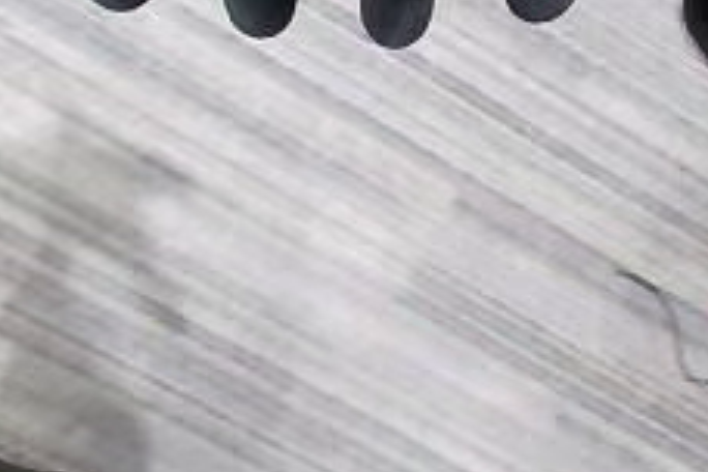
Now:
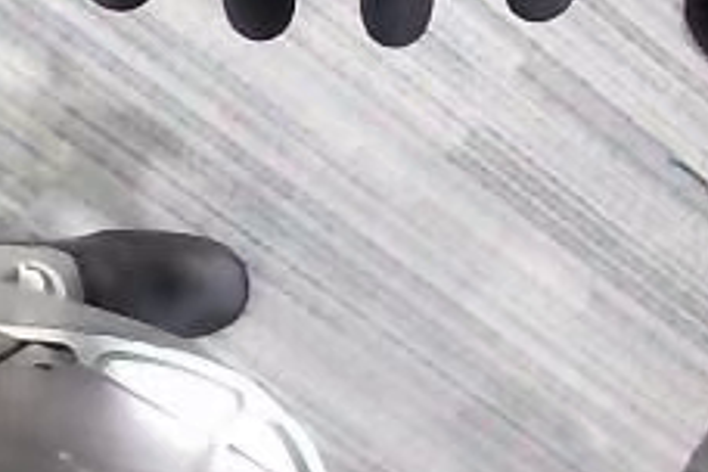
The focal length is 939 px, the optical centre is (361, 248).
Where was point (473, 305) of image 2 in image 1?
[439, 445]
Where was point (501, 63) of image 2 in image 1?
[435, 199]
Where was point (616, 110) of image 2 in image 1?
[558, 229]
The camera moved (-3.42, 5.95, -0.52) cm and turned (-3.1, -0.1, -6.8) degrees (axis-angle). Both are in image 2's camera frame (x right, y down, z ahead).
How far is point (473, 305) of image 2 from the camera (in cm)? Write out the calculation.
Same point in image 1: (439, 445)
Lens distortion: small
Corrected for the turn = (439, 445) rotated by (3.1, 0.1, 6.8) degrees = (419, 400)
Disparity in y = 400 - 305 = 95 px
Pixels from centre = 400 - 248 = 152 px
Depth = (focal length · move down - pixels from centre · move ahead) / disparity = (939 · 5.95 - 152 · (-0.52)) / 95 = (5587.05 - (-79.04)) / 95 = 5666.09 / 95 = 59.6 cm
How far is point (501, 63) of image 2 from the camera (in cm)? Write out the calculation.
Same point in image 1: (435, 199)
Lens distortion: small
Corrected for the turn = (435, 199) rotated by (3.1, 0.1, 6.8) degrees = (445, 157)
Disparity in y = 157 - 63 = 94 px
Pixels from centre = 157 - 248 = -91 px
Depth = (focal length · move down - pixels from centre · move ahead) / disparity = (939 · 5.95 - (-91) · (-0.52)) / 94 = (5587.05 - 47.32) / 94 = 5539.73 / 94 = 58.9 cm
